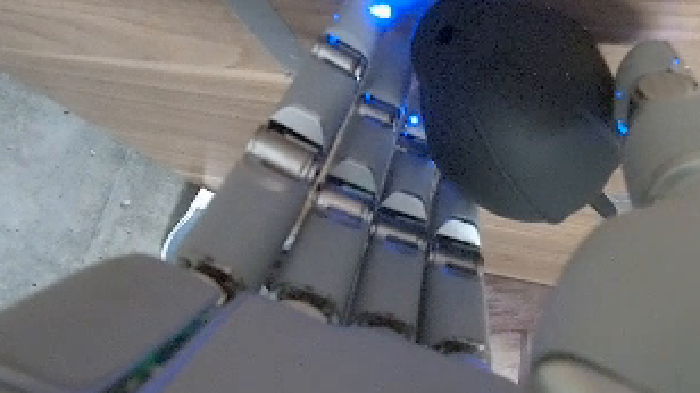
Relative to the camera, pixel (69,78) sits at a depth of 31.8 cm.
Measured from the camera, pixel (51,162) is 39.5 cm away.
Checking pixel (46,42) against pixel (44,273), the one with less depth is pixel (46,42).
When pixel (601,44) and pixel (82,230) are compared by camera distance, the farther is pixel (82,230).
